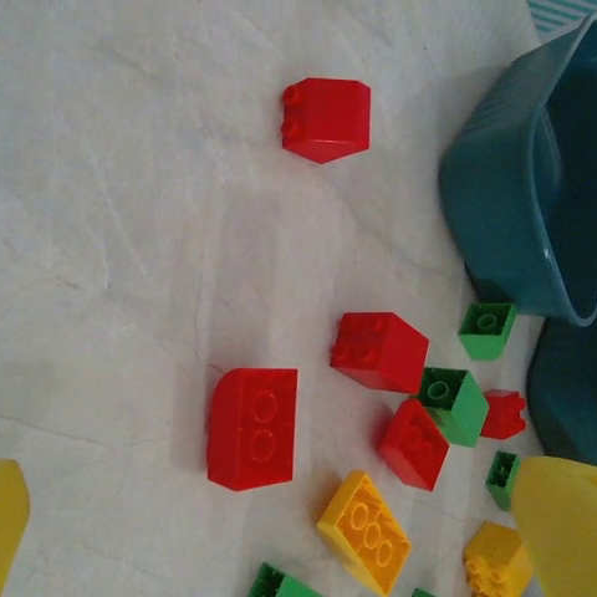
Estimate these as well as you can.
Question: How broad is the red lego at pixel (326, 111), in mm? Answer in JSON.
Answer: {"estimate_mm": 40}

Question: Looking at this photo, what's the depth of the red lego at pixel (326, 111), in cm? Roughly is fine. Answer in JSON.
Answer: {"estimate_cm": 23}

